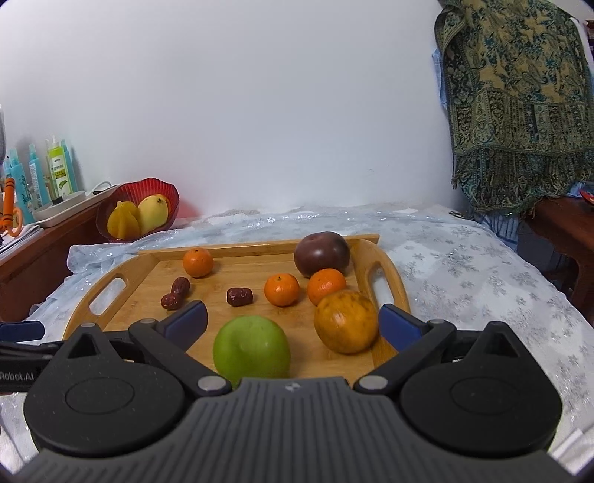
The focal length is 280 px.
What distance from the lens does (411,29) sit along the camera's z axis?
50.2 cm

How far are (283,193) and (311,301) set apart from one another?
1.529 feet

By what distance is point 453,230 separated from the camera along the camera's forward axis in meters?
0.438

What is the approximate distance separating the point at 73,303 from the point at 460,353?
49.9cm

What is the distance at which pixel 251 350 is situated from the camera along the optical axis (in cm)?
17.2

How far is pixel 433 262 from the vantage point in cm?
34.2

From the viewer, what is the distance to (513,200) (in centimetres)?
49.7

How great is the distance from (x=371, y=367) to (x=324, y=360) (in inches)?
1.56

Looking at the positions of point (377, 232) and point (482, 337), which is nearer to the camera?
point (482, 337)

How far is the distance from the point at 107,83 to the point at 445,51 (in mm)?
929

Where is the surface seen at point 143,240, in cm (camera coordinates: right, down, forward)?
(-29.2, 0.6, 47.9)

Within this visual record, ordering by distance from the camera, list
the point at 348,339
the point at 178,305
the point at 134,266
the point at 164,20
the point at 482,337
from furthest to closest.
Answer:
the point at 164,20
the point at 134,266
the point at 178,305
the point at 348,339
the point at 482,337

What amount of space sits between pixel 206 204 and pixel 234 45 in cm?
43.3

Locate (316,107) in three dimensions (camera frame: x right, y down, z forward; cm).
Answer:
(5.2, -31.1, 61.2)

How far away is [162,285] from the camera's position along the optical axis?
13.72 inches

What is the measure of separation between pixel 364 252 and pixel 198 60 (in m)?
0.620

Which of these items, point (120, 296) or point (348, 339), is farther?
point (120, 296)

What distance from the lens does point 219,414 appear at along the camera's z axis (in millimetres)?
46

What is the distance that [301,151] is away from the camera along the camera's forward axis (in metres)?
0.660

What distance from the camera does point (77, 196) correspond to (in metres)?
0.518

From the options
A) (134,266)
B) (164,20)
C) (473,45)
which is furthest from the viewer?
(164,20)

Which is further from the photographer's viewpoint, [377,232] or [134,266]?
[377,232]

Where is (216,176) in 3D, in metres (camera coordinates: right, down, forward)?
(-0.206, -0.159, 0.697)
